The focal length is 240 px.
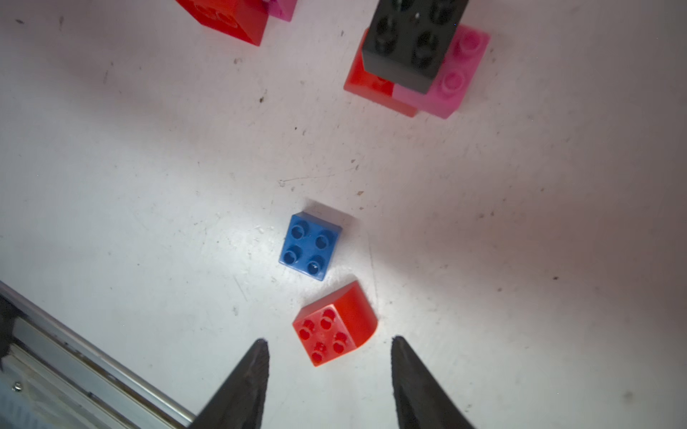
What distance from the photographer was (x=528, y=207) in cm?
14.7

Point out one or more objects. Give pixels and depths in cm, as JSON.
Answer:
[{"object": "loose red lego", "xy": [335, 325], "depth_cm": 15.8}, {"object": "table", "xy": [111, 186], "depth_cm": 20.0}, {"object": "blue lego", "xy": [311, 244], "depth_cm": 15.5}, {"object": "black lego", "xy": [408, 37], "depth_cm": 9.9}]

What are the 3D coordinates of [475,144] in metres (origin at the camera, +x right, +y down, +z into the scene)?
(0.089, -0.040, 0.148)

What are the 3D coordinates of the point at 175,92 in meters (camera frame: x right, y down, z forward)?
(-0.118, -0.086, 0.181)

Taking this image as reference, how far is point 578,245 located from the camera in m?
0.144

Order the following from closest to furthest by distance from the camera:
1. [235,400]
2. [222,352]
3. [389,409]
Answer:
[235,400]
[389,409]
[222,352]

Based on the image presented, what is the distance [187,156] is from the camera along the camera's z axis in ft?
0.606

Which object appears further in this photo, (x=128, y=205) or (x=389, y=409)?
(x=128, y=205)

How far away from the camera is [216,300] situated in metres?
0.193

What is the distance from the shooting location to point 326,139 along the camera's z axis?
0.541 feet

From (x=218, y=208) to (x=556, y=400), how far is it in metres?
0.262

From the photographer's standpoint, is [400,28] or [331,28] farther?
[331,28]

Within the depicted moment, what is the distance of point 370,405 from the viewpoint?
0.179 metres

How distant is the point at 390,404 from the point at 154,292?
0.207 meters

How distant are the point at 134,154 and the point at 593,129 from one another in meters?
0.313

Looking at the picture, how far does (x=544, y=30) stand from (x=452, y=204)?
103mm

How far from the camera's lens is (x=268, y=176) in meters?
0.175

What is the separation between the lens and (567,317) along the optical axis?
0.149 meters
